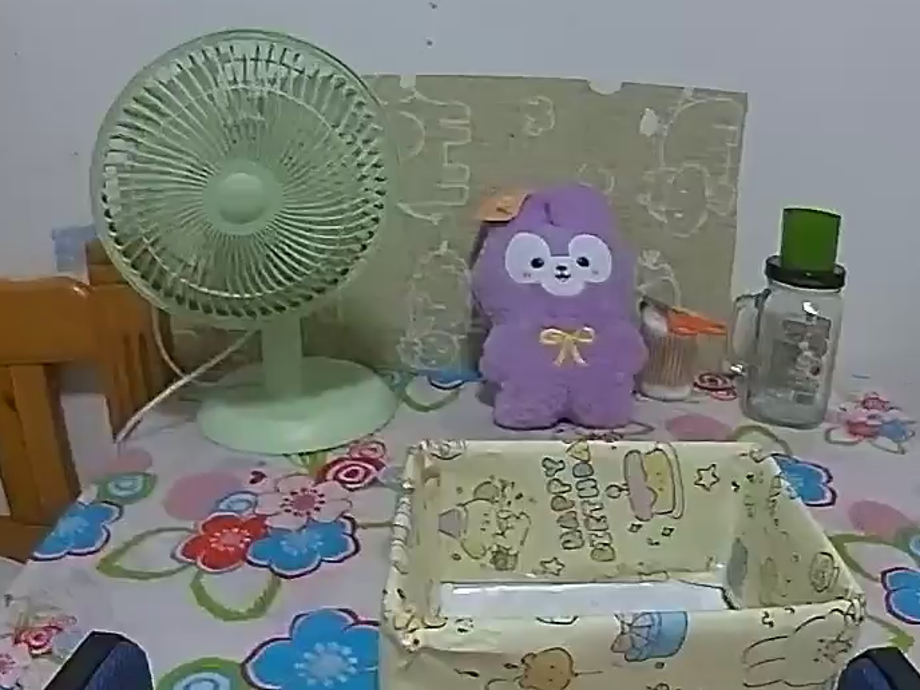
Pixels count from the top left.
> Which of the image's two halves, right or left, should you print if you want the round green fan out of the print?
Right
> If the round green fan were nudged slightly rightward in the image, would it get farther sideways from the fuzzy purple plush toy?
No
